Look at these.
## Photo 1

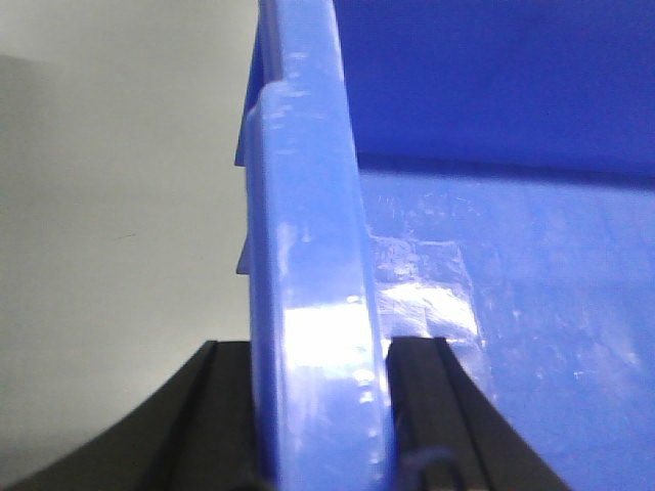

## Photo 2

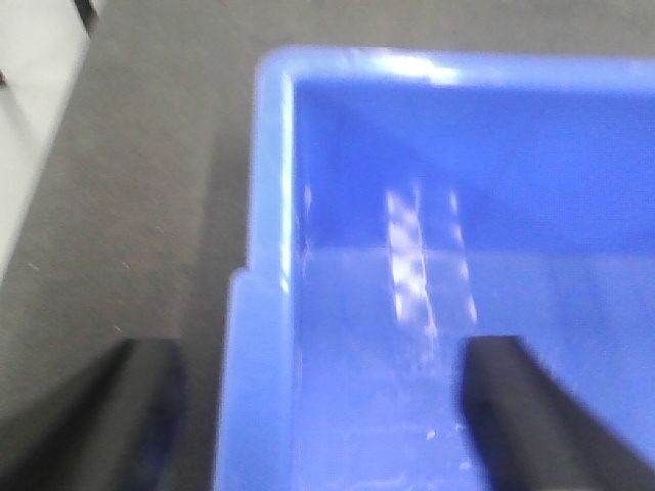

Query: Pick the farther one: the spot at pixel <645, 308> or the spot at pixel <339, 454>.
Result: Farther: the spot at pixel <645, 308>
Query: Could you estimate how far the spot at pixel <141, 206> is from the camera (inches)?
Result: The spot at pixel <141, 206> sits about 16.7in away.
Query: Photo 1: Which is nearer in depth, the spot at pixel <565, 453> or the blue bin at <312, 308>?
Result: Going with the blue bin at <312, 308>.
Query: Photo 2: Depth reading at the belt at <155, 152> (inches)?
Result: 17.9in from the camera.
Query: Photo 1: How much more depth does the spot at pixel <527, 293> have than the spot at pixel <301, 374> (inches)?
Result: About 9.1in further away.
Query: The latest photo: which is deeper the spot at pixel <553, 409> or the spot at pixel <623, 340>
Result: The more distant is the spot at pixel <623, 340>.
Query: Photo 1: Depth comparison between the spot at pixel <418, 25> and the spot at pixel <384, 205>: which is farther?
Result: The spot at pixel <384, 205>, it's more distant.
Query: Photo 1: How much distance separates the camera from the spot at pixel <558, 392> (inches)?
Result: Roughly 11.3in.
